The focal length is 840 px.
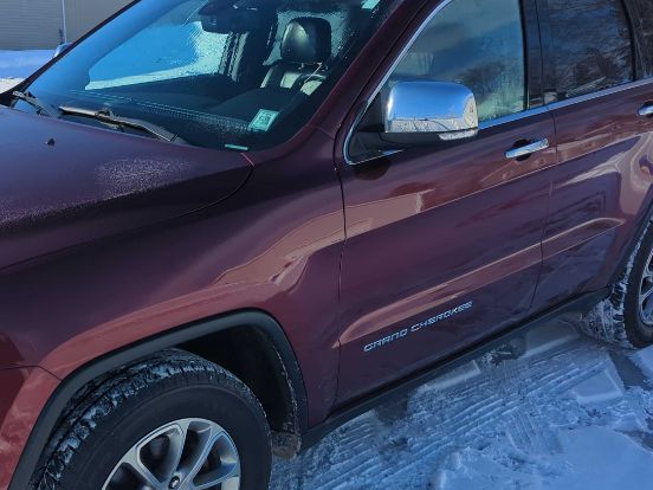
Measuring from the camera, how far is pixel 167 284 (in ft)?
7.07

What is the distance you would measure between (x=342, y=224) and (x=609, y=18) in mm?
2069

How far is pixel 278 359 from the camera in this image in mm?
2540

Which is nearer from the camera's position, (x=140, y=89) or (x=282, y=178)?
(x=282, y=178)

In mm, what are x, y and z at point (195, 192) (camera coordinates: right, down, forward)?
(-366, -146, 2343)

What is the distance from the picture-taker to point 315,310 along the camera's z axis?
8.42 ft

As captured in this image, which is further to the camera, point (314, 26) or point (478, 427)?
point (478, 427)

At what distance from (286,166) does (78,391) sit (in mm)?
903

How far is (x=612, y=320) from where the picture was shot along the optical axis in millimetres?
4310

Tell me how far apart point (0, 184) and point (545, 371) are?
2834mm

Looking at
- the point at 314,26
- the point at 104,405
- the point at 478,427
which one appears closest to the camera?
the point at 104,405

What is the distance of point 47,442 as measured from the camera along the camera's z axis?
2042 mm

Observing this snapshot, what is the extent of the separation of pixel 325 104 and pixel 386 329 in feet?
2.52

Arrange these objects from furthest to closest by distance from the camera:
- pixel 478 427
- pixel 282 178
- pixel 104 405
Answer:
pixel 478 427 > pixel 282 178 > pixel 104 405

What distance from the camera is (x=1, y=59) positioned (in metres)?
18.1

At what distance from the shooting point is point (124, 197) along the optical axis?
2256 millimetres

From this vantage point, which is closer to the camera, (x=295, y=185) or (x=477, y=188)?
(x=295, y=185)

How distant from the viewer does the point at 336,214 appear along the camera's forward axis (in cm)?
258

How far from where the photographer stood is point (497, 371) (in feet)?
13.6

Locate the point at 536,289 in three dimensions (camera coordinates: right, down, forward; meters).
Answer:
(0.87, 0.19, 3.60)

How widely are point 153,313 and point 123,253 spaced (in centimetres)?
17

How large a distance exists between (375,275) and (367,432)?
40.4 inches

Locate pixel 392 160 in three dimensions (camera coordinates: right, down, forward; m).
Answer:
(0.21, -0.27, 2.77)
